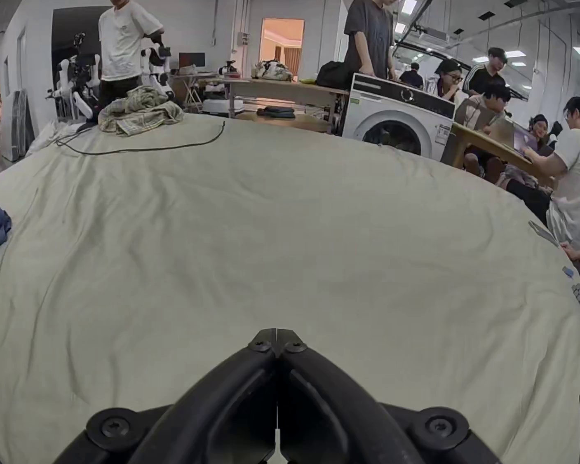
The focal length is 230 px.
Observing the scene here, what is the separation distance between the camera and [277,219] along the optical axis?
1.098 ft

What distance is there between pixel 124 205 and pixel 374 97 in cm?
121.9

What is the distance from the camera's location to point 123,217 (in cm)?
29.2

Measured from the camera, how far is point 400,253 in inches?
12.10

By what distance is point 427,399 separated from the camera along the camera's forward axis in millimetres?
151

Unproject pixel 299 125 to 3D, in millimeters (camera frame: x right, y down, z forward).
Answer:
(79, -779, 1596)

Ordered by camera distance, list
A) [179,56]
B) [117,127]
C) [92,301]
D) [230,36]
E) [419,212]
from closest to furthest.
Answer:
[92,301], [419,212], [117,127], [179,56], [230,36]

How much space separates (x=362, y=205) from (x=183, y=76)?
463.7cm

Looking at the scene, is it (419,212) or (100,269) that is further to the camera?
(419,212)

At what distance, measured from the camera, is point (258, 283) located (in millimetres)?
240

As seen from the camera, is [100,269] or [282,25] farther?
[282,25]

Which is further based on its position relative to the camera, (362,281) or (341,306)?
(362,281)

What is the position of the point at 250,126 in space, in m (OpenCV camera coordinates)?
(-0.141, -0.389, 0.801)

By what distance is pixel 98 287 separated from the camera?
0.20 m

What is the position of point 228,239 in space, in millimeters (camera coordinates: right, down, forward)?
(-77, 9, 288)

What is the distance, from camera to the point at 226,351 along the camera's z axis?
17.6 centimetres

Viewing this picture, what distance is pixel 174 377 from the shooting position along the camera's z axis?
0.15 m

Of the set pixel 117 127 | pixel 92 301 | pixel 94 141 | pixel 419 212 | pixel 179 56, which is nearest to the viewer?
pixel 92 301

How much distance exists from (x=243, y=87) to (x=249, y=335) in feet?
5.20

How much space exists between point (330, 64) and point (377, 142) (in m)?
0.62

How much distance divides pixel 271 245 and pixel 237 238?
4.4cm

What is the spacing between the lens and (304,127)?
59.49 inches

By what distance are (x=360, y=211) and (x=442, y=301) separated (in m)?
0.20
